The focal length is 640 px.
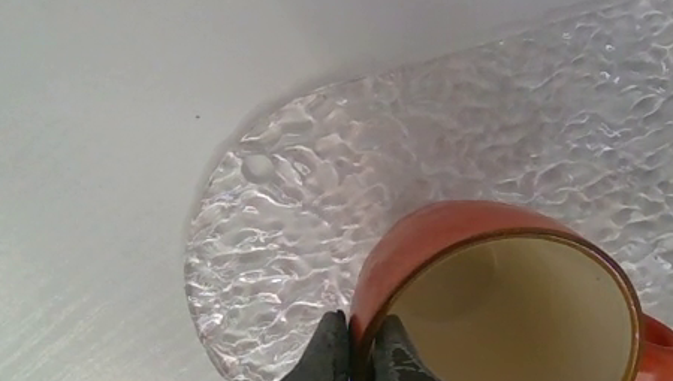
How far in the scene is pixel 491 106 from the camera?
0.189m

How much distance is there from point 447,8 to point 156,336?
0.421 feet

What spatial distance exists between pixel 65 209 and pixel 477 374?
0.395 feet

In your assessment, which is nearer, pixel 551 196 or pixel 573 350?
pixel 573 350

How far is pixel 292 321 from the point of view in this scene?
0.651 ft

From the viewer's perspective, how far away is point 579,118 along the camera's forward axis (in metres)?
0.193

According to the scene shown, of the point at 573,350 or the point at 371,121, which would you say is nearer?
the point at 573,350

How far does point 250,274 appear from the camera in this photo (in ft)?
0.632

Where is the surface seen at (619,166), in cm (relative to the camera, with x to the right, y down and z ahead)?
(8.9, -0.7, 19.9)

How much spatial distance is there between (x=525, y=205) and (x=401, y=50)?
0.203ft

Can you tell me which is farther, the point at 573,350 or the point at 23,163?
the point at 23,163

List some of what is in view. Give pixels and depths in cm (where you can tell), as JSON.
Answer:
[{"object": "orange cup", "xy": [512, 339], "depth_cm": 15.7}, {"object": "clear bumpy tray", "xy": [572, 145]}]

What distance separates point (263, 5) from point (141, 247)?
76mm

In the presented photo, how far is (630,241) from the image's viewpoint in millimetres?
206

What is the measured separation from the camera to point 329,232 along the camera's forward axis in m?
0.192

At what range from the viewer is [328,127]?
18.4cm

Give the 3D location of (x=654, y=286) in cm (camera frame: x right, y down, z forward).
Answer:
(10.9, 3.3, 21.1)

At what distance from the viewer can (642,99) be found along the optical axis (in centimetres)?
19.4
